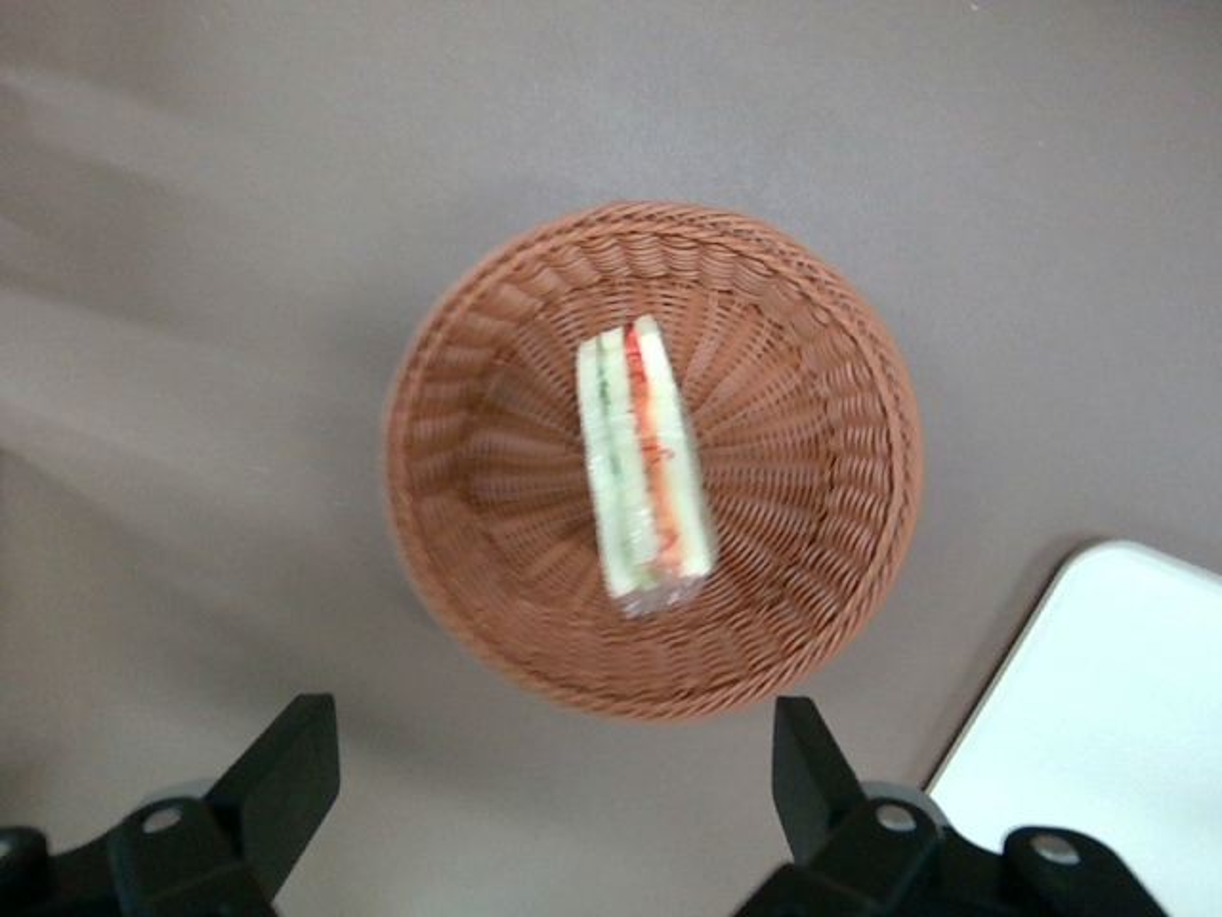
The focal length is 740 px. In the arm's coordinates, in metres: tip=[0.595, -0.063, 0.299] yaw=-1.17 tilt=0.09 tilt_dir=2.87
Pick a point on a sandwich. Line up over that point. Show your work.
Sandwich: at (646, 469)
Where the gripper would land: (610, 481)
Gap right in the picture ≈ 0.018 m
Gap up in the picture ≈ 0.006 m
Picture right, in the arm's axes = (cos(yaw), sin(yaw)) = (cos(-1.17), sin(-1.17)) = (0.390, -0.921)
Picture up, in the arm's axes = (-sin(yaw), cos(yaw)) = (0.921, 0.390)
Move = gap right * picture right + gap up * picture up = 0.018 * (0.390, -0.921) + 0.006 * (0.921, 0.390) = (0.013, -0.014) m
New position = tip + move = (0.595, -0.063) + (0.013, -0.014) = (0.608, -0.077) m
Distance to move = sqrt(0.013^2 + (-0.014)^2) = 0.019 m
Lined up to begin with (within 0.02 m)? 0.019 < 0.02, so yes
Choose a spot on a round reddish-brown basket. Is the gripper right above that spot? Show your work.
Round reddish-brown basket: at (841, 574)
Where the gripper would land: (610, 481)
Gap right in the picture ≈ 0.129 m
Gap up in the picture ≈ -0.071 m
Picture right, in the arm's axes = (cos(yaw), sin(yaw)) = (cos(-1.17), sin(-1.17)) = (0.390, -0.921)
Picture up, in the arm's axes = (-sin(yaw), cos(yaw)) = (0.921, 0.390)
Move = gap right * picture right + gap up * picture up = 0.129 * (0.390, -0.921) + (-0.071) * (0.921, 0.390) = (-0.015, -0.146) m
New position = tip + move = (0.595, -0.063) + (-0.015, -0.146) = (0.580, -0.209) m
Distance to move = sqrt((-0.015)^2 + (-0.146)^2) = 0.147 m
Lined up (within 0.02 m)? 0.147 >= 0.02, so no
